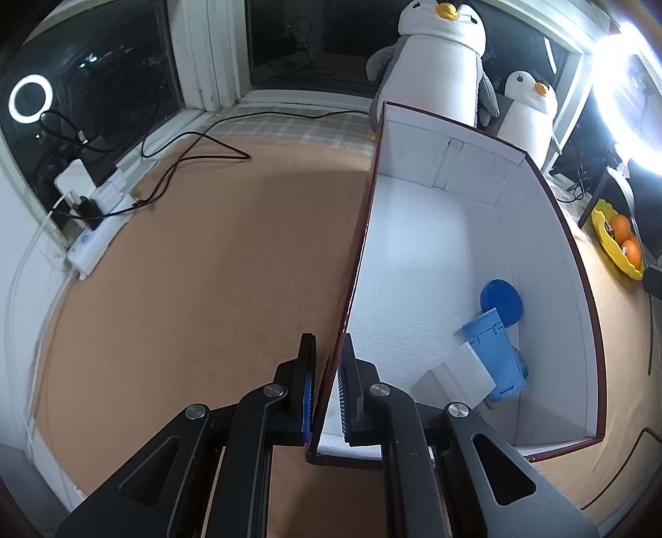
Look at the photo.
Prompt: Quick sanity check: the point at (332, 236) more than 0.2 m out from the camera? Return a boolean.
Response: true

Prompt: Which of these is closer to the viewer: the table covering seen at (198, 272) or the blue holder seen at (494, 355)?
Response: the blue holder

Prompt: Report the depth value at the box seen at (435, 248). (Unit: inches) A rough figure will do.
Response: ~10 in

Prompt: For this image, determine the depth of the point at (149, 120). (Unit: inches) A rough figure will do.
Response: ~13 in

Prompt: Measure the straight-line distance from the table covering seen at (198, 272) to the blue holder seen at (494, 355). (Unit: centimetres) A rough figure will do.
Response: ~28 cm

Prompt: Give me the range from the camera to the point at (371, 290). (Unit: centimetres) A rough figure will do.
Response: ~22 cm

